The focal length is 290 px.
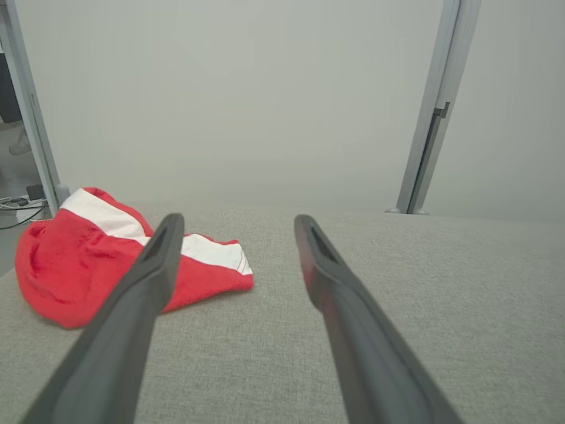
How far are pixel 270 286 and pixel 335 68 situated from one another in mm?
523

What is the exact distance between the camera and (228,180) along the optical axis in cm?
75.7

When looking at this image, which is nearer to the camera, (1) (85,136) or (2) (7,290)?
(2) (7,290)

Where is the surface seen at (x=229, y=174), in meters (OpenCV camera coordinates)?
(-0.139, -0.099, 0.749)

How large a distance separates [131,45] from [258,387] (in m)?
0.735

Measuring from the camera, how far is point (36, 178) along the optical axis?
1315mm

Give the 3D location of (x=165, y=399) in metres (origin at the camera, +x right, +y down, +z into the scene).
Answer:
(-0.080, 0.130, 0.190)

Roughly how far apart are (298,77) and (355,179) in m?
0.281

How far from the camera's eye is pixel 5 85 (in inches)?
51.45

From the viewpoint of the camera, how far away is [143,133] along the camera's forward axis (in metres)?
0.710

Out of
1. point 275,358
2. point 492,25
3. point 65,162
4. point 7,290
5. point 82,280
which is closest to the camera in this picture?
point 275,358

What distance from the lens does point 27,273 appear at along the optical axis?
9.52 inches

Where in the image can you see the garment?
(72, 264)

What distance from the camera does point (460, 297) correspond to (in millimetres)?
292

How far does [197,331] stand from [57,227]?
0.192m

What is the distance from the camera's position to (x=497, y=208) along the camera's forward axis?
75.2 centimetres

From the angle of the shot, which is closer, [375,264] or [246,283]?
[246,283]

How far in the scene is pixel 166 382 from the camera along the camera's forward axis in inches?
7.85
